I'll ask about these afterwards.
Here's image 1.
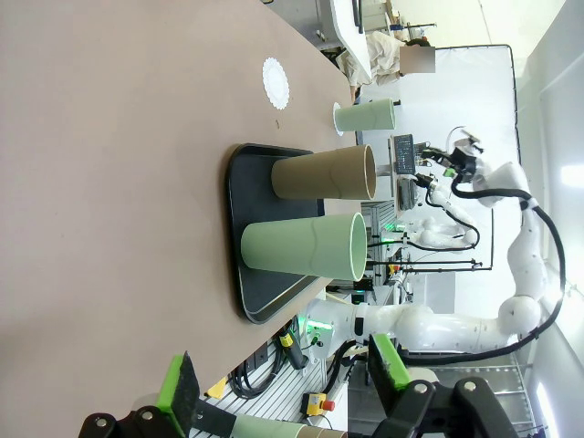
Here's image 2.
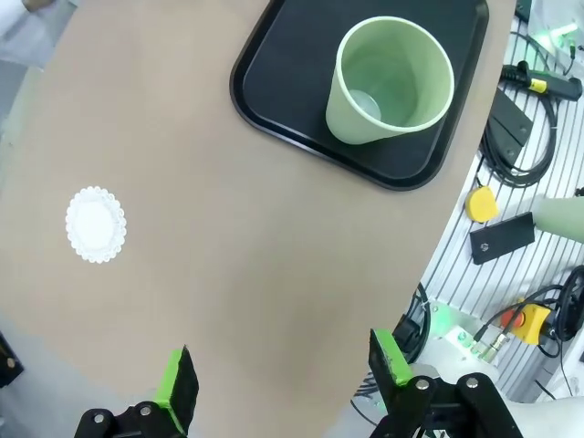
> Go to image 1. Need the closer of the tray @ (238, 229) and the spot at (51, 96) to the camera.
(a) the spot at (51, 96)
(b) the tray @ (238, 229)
a
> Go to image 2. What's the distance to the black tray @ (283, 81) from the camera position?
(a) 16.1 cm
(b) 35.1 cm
b
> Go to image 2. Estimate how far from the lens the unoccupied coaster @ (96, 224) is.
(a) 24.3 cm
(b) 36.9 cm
b
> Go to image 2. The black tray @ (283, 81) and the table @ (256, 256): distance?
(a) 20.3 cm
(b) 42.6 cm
a
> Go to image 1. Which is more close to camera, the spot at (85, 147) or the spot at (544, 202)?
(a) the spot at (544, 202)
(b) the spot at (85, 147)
b
